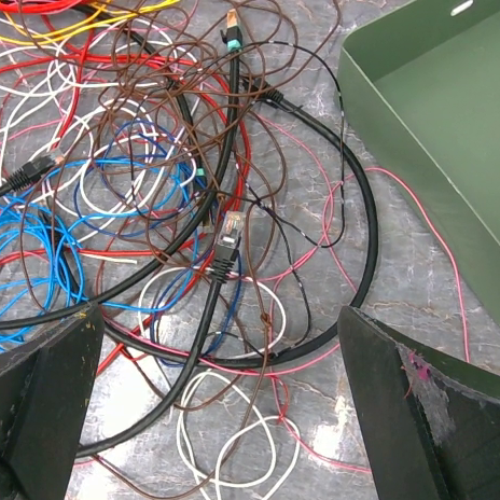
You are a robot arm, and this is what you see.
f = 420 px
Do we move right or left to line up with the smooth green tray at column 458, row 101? right
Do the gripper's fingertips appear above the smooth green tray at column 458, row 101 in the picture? no
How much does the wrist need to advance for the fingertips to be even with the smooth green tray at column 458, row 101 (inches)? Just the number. 7.4
